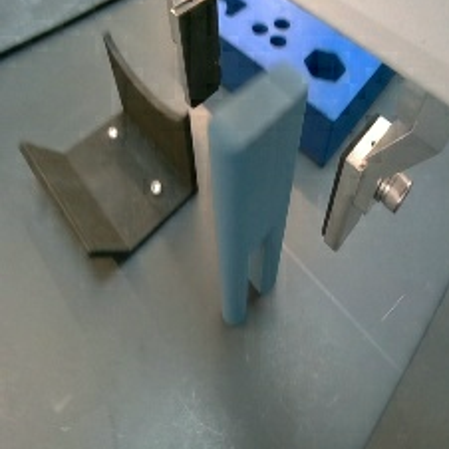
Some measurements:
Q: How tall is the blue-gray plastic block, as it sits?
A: 0.150 m
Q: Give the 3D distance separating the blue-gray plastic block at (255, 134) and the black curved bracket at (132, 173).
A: 0.208 m
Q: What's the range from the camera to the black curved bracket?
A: 0.301 m
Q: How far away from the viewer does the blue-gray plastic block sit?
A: 0.128 m
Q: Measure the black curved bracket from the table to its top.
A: 0.061 m
